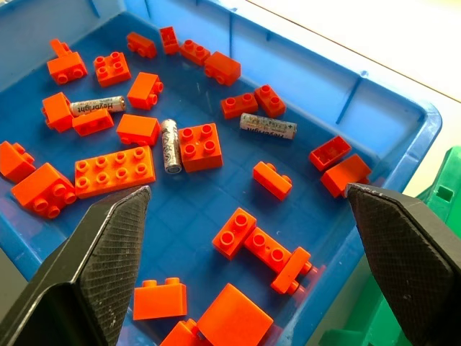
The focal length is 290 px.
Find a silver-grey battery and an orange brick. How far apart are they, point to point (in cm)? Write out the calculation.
Silver-grey battery: at (258, 124), depth: about 24.0 cm
Orange brick: at (127, 169), depth: about 22.5 cm
Difference across the image: about 11.2 cm
Depth difference = 24.0 - 22.5 = 1.5 cm
Total distance = sqrt(difference across the image^2 + depth difference^2) = sqrt(11.2^2 + 1.5^2) = 11.3 cm
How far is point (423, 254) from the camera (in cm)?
6.3
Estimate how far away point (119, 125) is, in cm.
23.9
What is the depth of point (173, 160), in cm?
22.5
